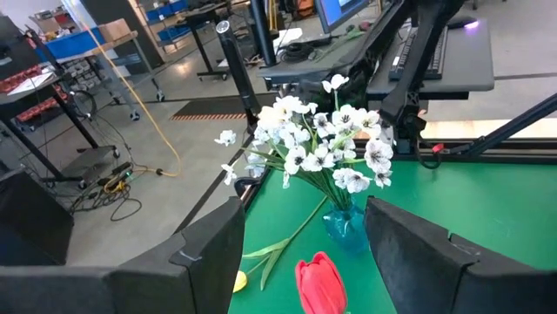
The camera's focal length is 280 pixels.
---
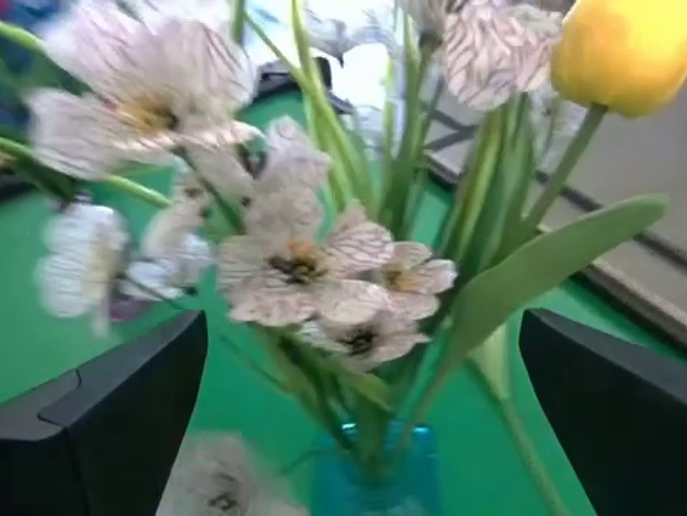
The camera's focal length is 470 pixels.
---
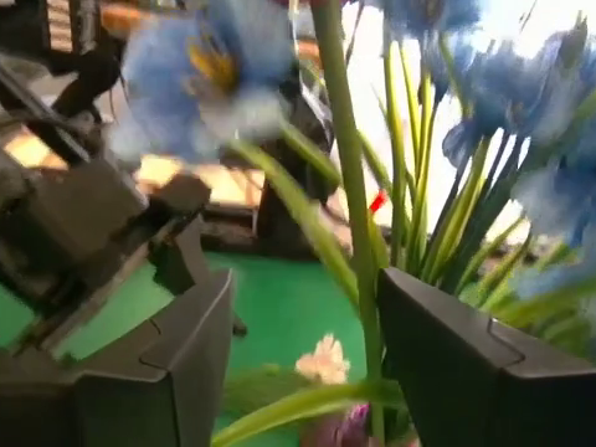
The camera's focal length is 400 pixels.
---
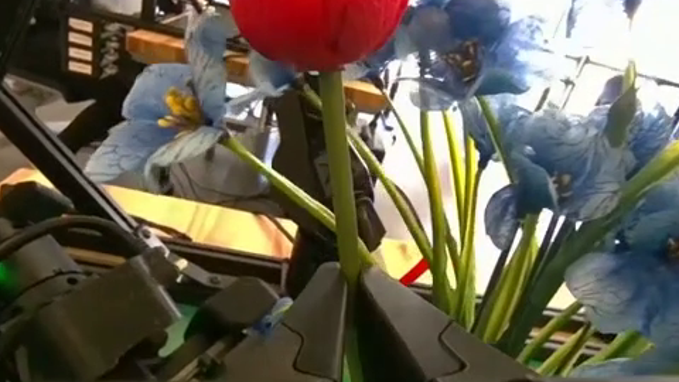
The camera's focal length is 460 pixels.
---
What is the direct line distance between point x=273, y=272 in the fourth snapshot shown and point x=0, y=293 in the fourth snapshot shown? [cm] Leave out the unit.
25

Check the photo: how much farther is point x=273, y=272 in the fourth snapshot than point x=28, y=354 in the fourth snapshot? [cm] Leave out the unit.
25

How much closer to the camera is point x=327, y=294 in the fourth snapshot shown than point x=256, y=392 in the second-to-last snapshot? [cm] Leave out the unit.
21

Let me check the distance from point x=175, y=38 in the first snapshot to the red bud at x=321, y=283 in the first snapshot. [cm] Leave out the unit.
627

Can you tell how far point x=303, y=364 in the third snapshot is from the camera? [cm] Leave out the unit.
31

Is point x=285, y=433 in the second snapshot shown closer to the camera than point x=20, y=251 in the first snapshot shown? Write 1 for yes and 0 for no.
1

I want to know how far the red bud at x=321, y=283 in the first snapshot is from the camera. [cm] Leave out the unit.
19

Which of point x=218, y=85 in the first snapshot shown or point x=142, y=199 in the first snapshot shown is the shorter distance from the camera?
point x=142, y=199 in the first snapshot shown

